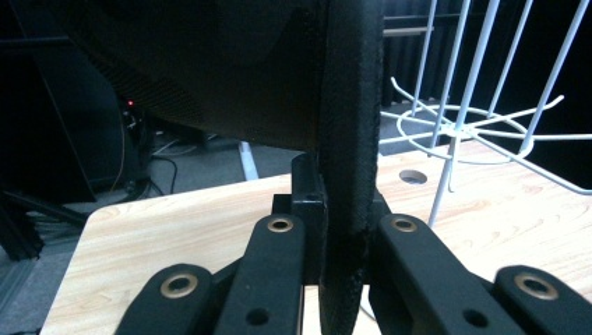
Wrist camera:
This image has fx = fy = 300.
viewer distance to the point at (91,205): 136.2 centimeters.
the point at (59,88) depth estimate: 115.7 centimeters.
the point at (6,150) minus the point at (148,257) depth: 75.4 centimeters.
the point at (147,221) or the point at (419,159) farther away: The point at (419,159).
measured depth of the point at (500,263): 38.5 centimeters.
